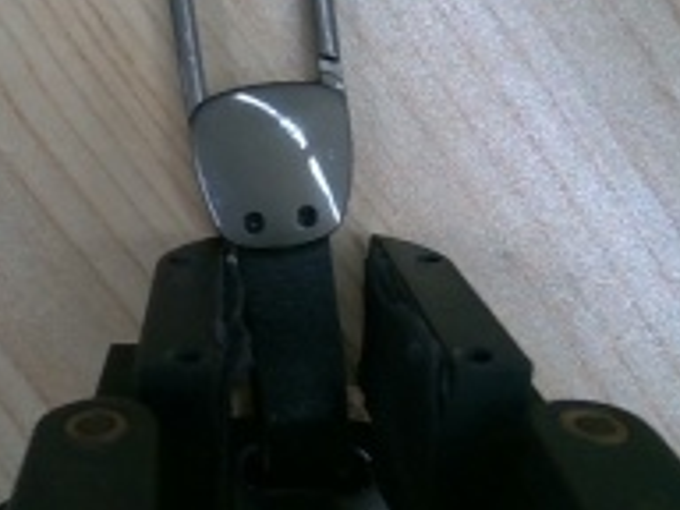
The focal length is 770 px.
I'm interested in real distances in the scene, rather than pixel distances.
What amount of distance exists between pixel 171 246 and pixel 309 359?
0.103 feet

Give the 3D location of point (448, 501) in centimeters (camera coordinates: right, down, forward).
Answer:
(1.0, 2.4, 7.5)

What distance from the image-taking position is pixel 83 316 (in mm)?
107

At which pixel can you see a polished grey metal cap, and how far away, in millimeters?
(274, 161), 84 millimeters

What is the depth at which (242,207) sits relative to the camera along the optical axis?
84 mm

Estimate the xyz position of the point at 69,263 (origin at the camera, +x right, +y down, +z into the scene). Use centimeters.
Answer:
(-3.9, 0.1, 10.6)

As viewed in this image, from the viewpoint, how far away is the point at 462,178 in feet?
0.36

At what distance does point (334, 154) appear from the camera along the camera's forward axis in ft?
0.28

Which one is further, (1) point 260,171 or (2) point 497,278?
(2) point 497,278

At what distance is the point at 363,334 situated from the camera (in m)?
0.09

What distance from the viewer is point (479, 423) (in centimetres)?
7.3

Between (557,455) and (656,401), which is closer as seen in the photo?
(557,455)

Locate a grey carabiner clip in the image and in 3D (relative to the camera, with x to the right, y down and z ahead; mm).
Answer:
[253,1], at (-12, -35, 105)

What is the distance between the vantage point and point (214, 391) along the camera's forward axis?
0.07m

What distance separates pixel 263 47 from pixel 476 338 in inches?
2.07

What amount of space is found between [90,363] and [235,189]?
0.04 m

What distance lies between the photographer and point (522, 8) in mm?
109
